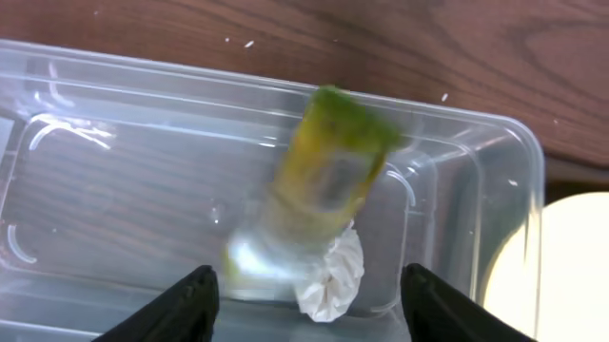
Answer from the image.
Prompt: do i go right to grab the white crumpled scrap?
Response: yes

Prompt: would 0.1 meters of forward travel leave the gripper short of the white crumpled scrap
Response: no

